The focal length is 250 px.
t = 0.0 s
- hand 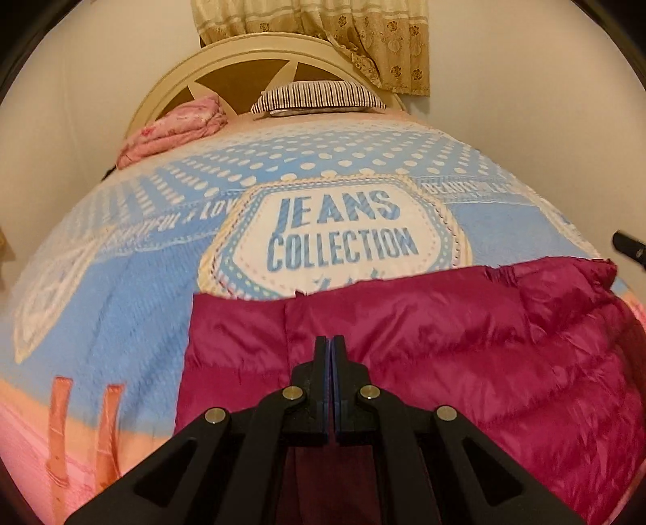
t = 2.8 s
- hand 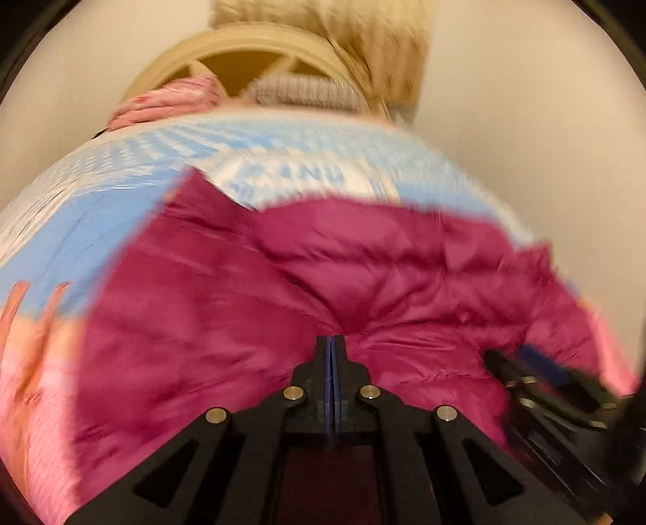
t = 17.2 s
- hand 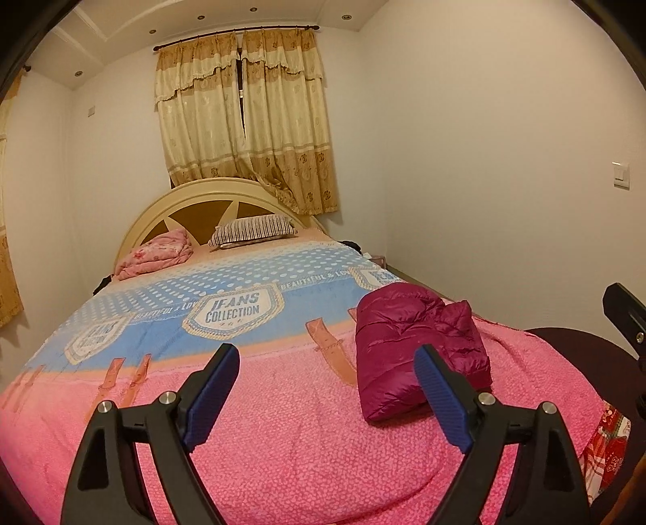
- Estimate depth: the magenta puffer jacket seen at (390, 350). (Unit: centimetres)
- 37.6 centimeters
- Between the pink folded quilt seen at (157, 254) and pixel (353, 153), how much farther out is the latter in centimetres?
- 63.3 centimeters
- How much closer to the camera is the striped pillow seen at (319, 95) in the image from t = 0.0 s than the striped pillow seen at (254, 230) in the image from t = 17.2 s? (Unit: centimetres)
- 73.4 centimeters
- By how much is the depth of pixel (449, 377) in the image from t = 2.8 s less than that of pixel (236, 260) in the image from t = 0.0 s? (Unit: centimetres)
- 14.4 centimeters
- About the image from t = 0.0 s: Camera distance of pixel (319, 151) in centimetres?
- 52.4 centimeters
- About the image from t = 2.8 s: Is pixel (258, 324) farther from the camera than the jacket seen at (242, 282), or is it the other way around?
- the jacket seen at (242, 282)
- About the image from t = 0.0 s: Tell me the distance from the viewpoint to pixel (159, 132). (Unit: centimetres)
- 80.4 centimeters
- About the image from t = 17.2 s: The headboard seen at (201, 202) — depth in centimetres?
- 177.2 centimeters
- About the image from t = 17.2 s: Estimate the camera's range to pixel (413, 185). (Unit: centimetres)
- 172.6 centimeters
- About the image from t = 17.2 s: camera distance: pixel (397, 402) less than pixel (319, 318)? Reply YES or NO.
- YES
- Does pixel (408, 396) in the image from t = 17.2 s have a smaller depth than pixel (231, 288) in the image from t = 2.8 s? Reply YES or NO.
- NO
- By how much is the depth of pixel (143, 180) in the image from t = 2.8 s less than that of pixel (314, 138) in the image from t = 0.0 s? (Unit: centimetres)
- 31.4 centimeters
